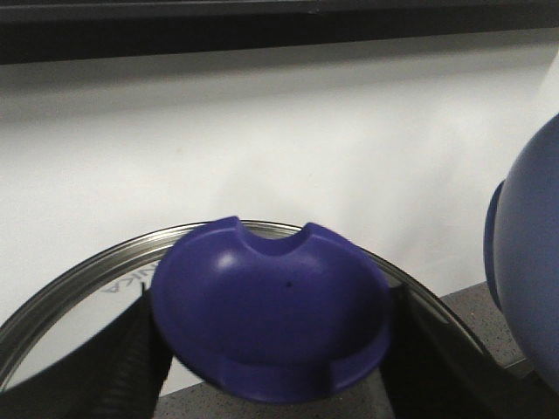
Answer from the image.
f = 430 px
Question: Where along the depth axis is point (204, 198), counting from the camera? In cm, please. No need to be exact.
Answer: The camera is 31 centimetres from point (204, 198).

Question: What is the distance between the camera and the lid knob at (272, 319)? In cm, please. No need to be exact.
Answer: Its depth is about 11 centimetres.

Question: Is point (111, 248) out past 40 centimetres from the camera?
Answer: No.

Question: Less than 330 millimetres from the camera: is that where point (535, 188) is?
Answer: Yes.

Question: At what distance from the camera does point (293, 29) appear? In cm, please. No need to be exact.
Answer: Its depth is about 22 centimetres.

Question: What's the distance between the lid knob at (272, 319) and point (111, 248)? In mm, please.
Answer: Best guess: 96 millimetres.

